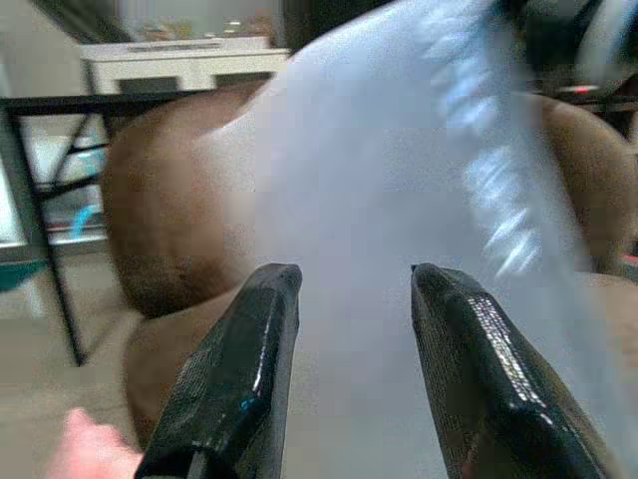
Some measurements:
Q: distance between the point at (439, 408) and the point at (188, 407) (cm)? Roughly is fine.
5cm
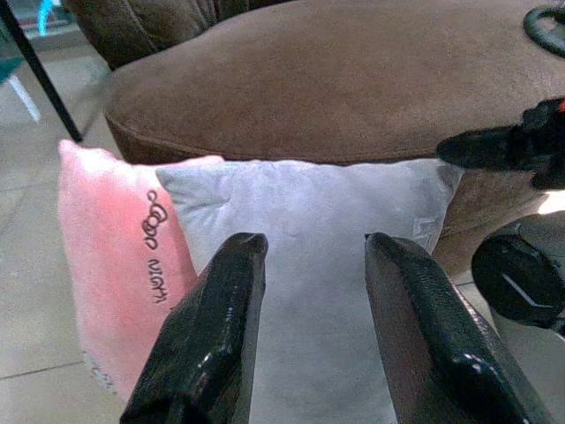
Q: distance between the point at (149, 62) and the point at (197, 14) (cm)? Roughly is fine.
15cm
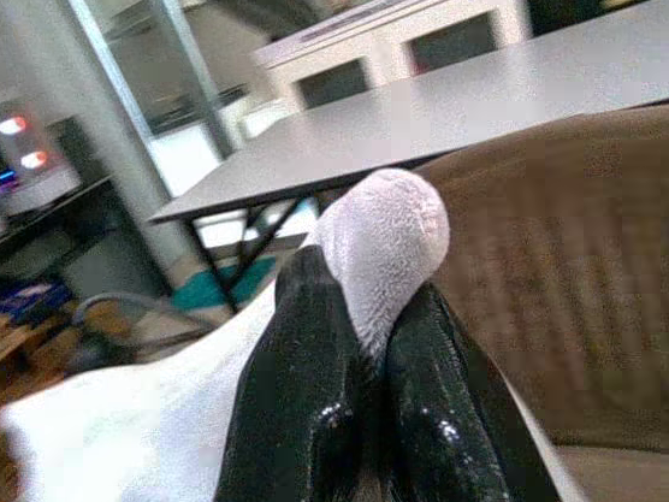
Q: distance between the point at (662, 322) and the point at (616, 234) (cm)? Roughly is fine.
10cm
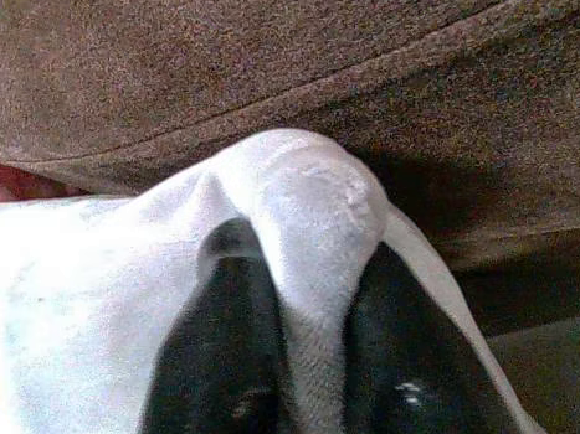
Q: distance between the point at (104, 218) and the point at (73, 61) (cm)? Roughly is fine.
5cm
